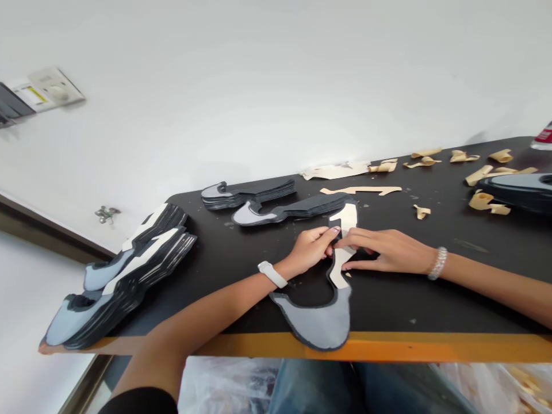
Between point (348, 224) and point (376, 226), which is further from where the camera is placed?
point (376, 226)

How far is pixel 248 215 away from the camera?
0.460 m

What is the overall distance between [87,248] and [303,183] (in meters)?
1.207

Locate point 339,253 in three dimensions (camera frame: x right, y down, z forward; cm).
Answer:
(10.6, 10.4, 32.1)

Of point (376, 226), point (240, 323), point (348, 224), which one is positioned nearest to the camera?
point (240, 323)

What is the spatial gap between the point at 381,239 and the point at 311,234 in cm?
10.3

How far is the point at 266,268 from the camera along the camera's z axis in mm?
284

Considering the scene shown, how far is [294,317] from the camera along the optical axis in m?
0.257

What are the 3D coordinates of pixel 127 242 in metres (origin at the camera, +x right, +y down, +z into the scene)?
(-0.338, 0.107, 0.390)

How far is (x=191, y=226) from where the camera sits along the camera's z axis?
540 millimetres

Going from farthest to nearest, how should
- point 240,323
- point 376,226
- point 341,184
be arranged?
point 341,184
point 376,226
point 240,323

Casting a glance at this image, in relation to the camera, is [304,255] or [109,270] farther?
[109,270]

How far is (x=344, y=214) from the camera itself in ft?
1.158

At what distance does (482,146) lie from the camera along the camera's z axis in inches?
24.93

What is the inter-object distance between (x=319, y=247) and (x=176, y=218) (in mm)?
415

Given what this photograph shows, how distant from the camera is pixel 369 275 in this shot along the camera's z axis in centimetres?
31.0

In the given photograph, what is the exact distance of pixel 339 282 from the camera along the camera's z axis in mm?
291

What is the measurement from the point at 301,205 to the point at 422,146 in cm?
53.1

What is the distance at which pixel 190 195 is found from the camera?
74.3cm

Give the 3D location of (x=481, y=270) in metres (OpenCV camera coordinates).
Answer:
(0.266, 0.109, 0.262)

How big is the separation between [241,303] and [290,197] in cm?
39.7

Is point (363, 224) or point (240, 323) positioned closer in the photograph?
point (240, 323)

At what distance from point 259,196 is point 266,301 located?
0.354 meters
